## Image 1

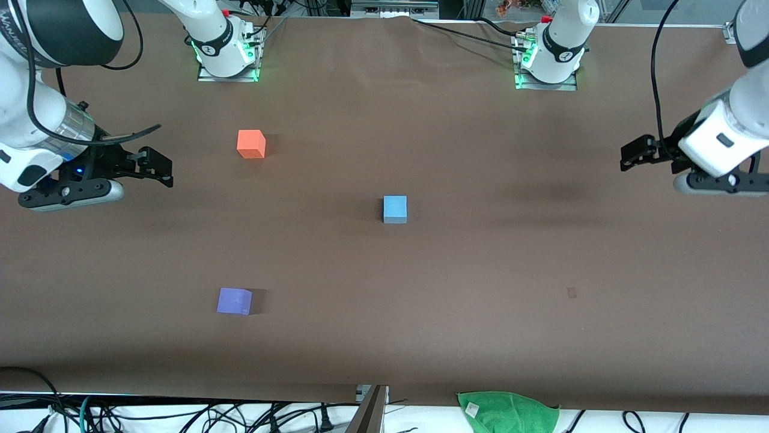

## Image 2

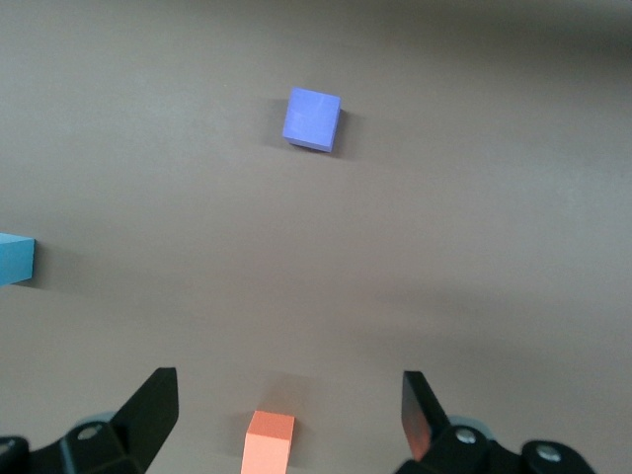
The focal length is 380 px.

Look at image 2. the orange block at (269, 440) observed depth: 511 mm
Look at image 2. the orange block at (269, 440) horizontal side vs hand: left
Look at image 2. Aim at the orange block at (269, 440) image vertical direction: down
